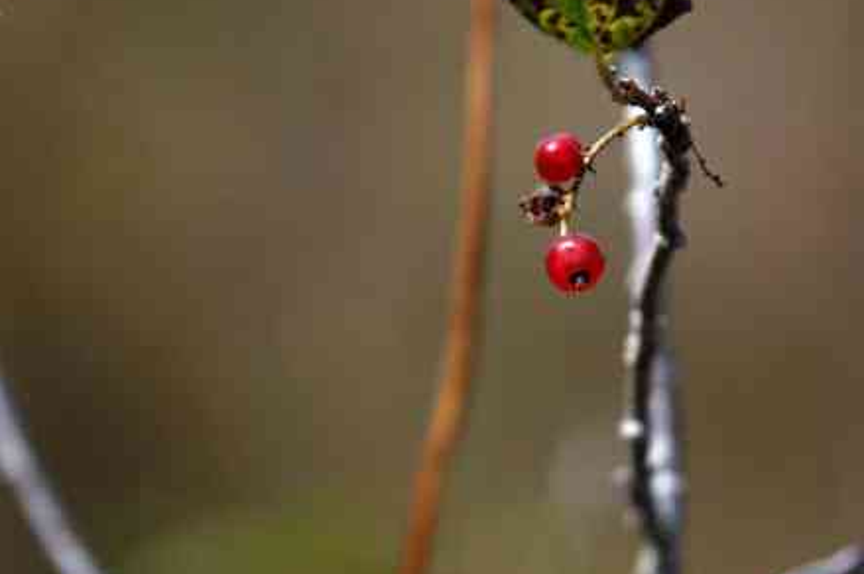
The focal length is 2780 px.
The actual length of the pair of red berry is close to 2.2 cm.
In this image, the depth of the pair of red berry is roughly 38.5 cm.
